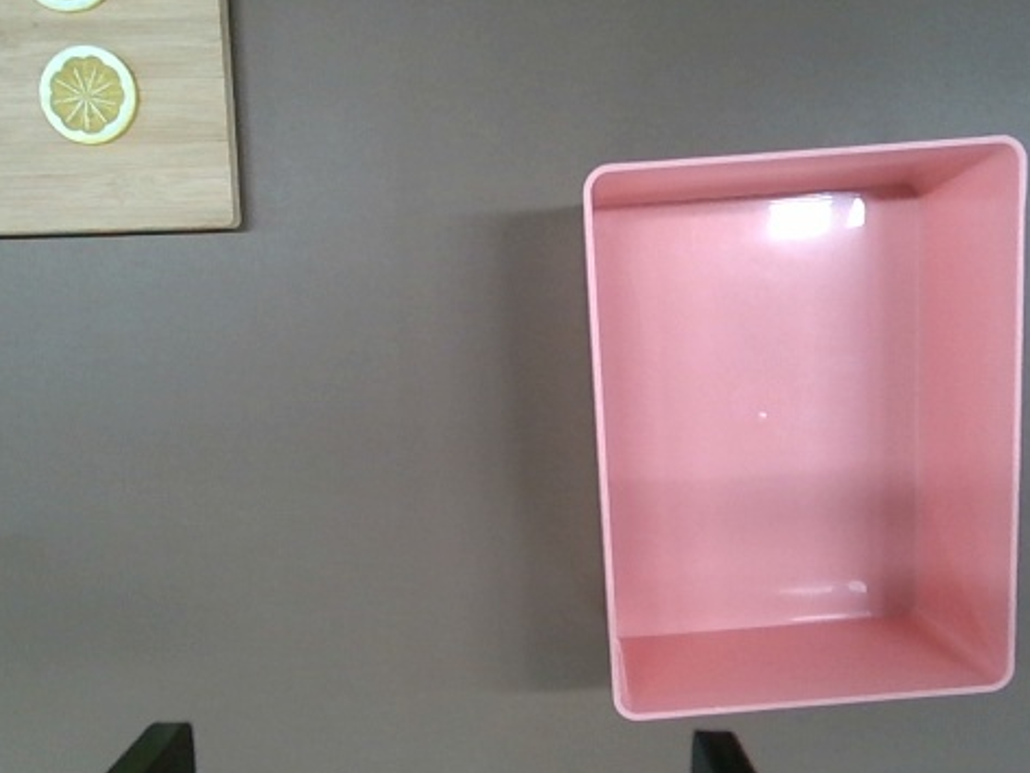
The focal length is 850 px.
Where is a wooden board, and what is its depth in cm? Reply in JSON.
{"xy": [9, 179], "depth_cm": 53.6}
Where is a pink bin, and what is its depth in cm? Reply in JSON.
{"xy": [808, 314], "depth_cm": 56.1}
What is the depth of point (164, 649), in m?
0.598
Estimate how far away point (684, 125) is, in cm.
54.3
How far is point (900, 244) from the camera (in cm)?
55.4
